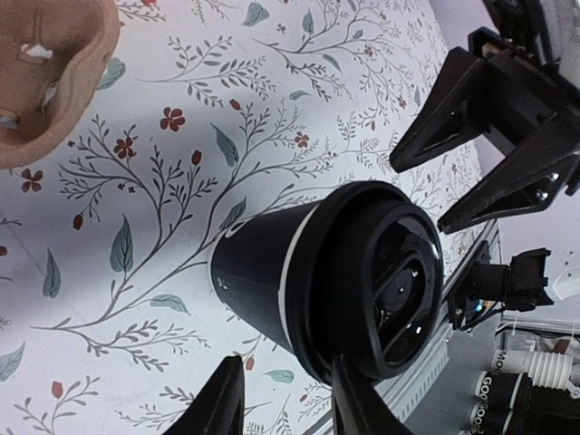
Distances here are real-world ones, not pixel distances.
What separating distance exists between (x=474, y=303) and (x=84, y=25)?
1.901 feet

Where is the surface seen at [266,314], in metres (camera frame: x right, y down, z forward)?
(-0.008, 0.041, 0.121)

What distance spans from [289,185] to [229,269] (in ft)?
0.32

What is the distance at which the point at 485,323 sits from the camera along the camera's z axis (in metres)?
0.53

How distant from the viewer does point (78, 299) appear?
0.14 m

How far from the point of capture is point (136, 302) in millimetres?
160

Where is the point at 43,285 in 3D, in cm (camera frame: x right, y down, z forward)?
(-13.2, 3.9, 12.8)

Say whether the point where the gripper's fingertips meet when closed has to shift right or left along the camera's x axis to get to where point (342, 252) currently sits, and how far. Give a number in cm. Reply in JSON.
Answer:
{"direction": "right", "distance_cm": 1.8}

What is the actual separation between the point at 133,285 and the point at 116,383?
6.4 centimetres

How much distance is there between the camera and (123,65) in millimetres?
158

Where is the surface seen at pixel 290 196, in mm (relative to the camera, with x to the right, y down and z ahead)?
(2, -13, 232)

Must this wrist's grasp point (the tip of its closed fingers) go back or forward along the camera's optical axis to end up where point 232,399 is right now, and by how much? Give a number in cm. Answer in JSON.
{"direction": "back", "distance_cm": 1.9}

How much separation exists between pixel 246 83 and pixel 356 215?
150 millimetres

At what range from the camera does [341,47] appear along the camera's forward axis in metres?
0.28

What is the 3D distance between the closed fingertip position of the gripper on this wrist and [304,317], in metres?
0.02

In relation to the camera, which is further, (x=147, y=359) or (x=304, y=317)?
(x=147, y=359)

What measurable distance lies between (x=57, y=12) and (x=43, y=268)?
13.5 centimetres

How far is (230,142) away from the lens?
0.20 metres

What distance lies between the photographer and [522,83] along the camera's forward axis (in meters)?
0.12

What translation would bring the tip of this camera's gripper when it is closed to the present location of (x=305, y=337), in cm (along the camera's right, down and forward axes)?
(0.6, -0.9, 0.6)

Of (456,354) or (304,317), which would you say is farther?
(456,354)

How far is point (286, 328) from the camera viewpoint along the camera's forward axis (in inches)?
4.13

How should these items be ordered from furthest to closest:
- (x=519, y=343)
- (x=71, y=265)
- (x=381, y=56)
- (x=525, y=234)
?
(x=519, y=343) → (x=525, y=234) → (x=381, y=56) → (x=71, y=265)

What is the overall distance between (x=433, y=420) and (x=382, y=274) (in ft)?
1.56

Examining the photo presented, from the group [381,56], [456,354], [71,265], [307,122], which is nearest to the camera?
[71,265]

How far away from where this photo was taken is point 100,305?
0.483 ft

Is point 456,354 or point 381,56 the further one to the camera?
point 456,354
